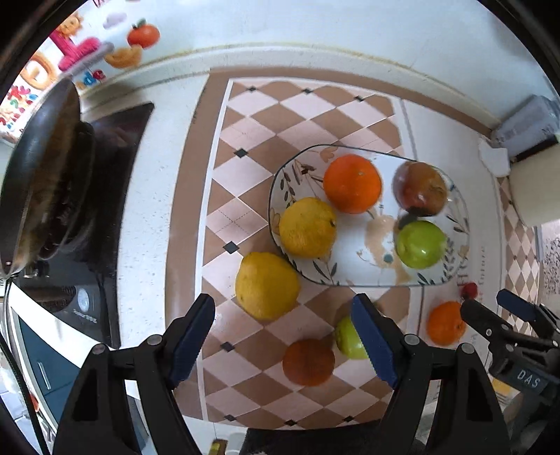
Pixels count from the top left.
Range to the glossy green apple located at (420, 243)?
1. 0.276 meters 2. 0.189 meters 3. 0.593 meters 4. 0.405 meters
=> 2. 0.189 meters
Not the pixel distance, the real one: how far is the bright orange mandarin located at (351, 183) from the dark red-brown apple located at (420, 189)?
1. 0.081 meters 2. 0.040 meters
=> 1. 0.081 meters
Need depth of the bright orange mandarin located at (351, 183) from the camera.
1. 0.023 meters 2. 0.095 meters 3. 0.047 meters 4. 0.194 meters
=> 4. 0.194 meters
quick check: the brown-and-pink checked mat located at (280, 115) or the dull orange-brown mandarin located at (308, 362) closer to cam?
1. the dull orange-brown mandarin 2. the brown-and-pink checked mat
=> 1. the dull orange-brown mandarin
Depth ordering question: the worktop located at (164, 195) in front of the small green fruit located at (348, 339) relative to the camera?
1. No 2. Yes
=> 1. No
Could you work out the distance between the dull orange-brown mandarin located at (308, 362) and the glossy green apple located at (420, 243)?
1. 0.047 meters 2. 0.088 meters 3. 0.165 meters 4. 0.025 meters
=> 3. 0.165 meters
